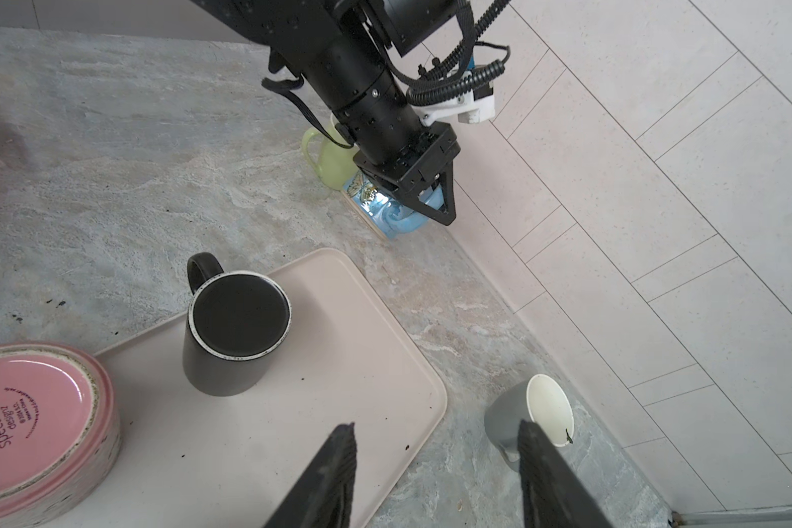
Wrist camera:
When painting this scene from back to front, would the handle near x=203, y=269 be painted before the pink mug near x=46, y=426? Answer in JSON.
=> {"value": "yes"}
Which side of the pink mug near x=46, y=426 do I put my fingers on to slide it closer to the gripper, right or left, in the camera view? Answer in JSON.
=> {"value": "left"}
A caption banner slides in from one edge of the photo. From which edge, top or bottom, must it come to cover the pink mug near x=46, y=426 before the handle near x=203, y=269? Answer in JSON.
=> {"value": "bottom"}
